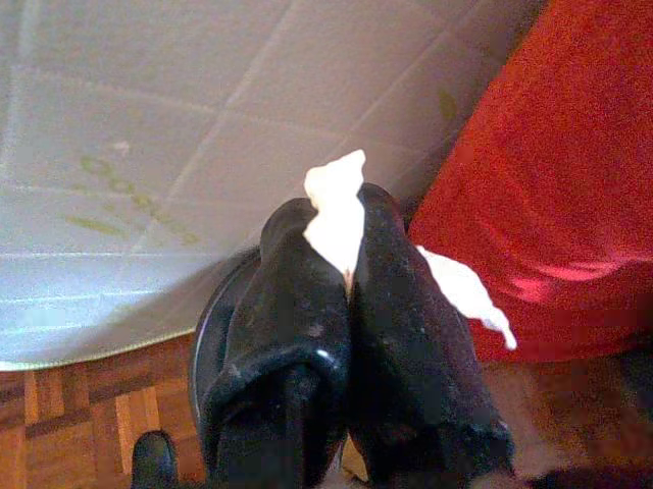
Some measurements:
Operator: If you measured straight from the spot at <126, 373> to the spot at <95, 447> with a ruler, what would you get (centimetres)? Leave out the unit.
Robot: 12
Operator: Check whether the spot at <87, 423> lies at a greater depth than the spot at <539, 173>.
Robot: Yes
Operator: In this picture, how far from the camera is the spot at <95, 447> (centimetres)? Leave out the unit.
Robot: 67
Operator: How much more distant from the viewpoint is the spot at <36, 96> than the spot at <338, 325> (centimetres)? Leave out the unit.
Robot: 14
